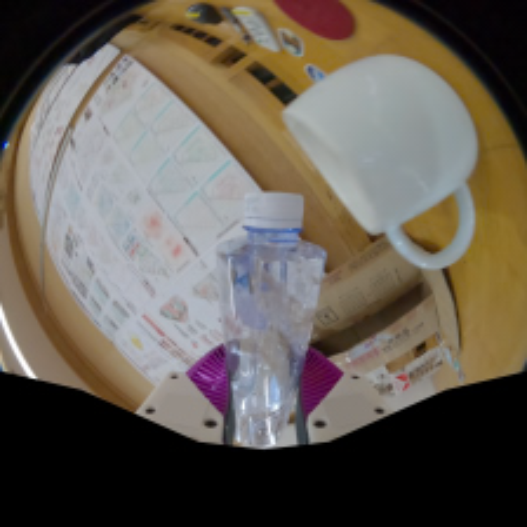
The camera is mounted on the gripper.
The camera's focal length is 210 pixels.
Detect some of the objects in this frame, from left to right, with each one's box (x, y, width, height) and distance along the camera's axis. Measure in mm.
- white printed poster: [47, 56, 212, 327], 477 mm
- cardboard box: [315, 240, 144, 155], 306 mm

